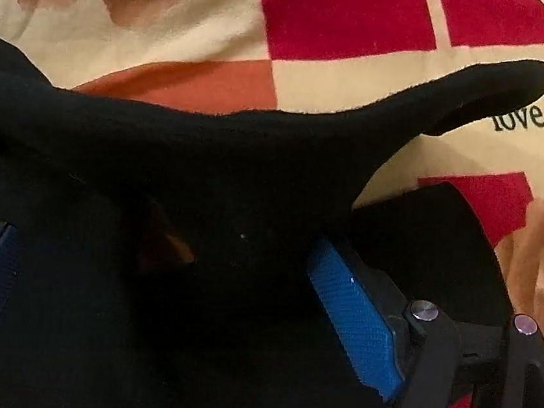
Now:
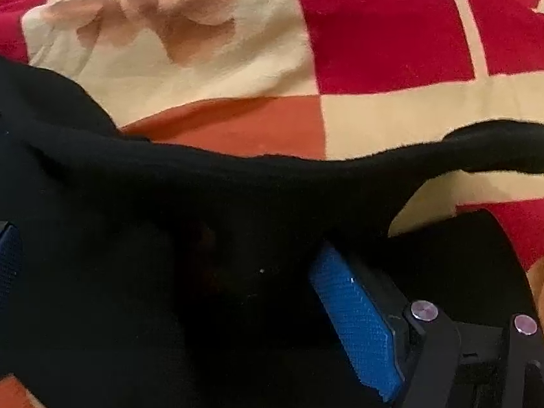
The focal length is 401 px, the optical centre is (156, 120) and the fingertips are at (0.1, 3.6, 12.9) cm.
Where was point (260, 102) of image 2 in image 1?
[207, 67]
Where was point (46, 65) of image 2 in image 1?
out of view
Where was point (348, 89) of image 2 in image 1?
[301, 54]
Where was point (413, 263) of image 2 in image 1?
[379, 238]
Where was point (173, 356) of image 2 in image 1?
[128, 340]
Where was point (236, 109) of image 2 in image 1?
[182, 73]
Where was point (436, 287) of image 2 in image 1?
[407, 265]
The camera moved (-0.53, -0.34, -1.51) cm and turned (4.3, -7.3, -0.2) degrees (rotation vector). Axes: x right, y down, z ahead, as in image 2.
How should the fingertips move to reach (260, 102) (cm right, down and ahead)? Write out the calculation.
Match in image 1: (207, 67)
Lens distortion: small
Corrected for the turn = (207, 67) rotated by (-4.3, 7.3, 0.2) degrees = (260, 97)
Disparity in y = 97 - 102 = -5 px, too small to triangulate
Depth ≈ 27.4 cm
Right of the camera ≈ 7.3 cm
Down from the camera ≈ -1.2 cm
From the fingertips = (right, down, depth) - fingertips = (7.3, -1.2, 27.4) - (0.1, 3.6, 12.9) = (7.2, -4.8, 14.5) cm
Between the fingers? no
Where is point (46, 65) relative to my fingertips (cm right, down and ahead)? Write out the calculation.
Match in image 1: out of view, so can't triangulate
Depth ≈ 36.0 cm
Right of the camera ≈ -10.2 cm
Down from the camera ≈ -5.1 cm
From the fingertips = (right, down, depth) - fingertips = (-10.2, -5.1, 36.0) - (0.1, 3.6, 12.9) = (-10.3, -8.7, 23.1) cm
Between the fingers? no
